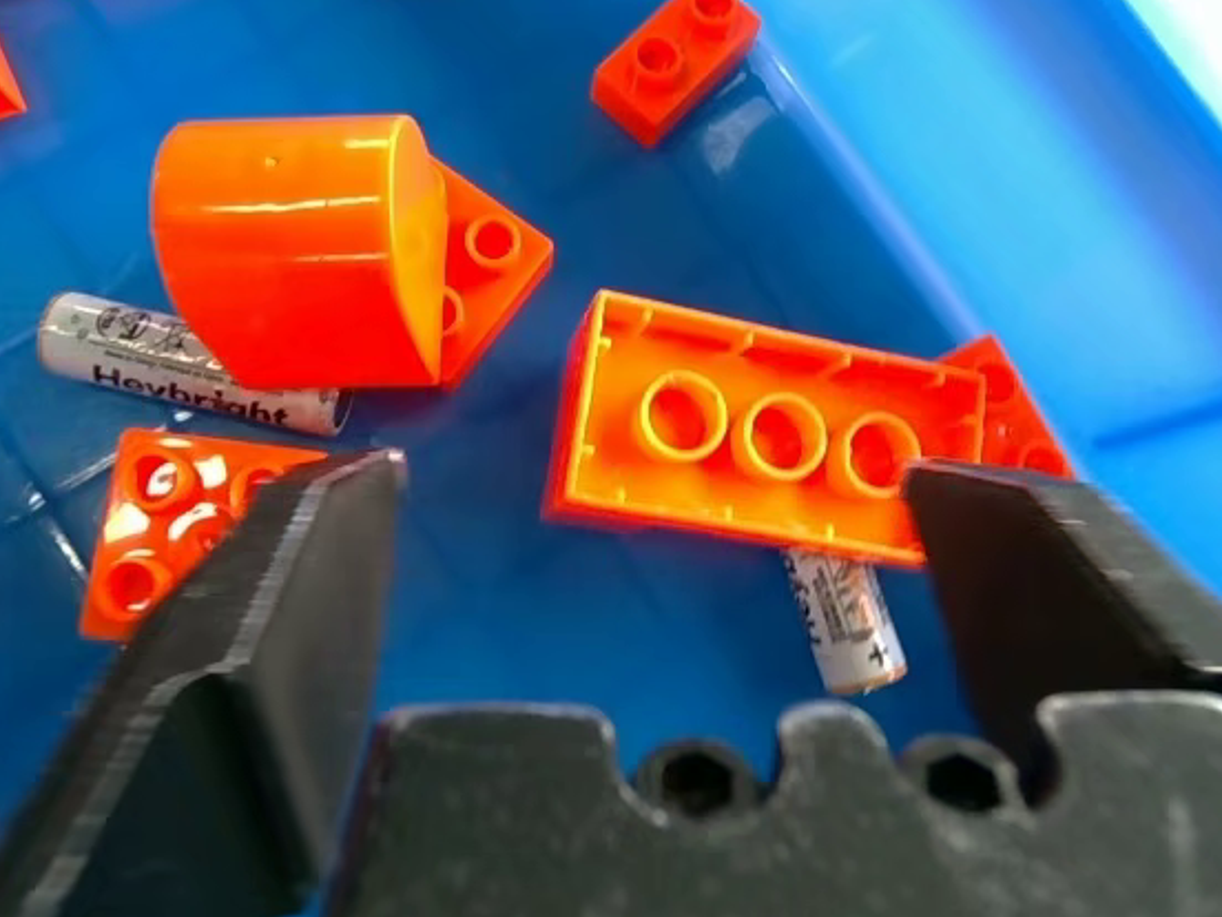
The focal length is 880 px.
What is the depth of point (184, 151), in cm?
11.1
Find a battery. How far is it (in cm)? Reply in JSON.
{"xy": [94, 339], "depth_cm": 13.7}
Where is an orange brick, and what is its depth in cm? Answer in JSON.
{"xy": [713, 424], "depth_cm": 13.0}
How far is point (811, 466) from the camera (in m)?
0.131
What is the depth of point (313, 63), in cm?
16.3
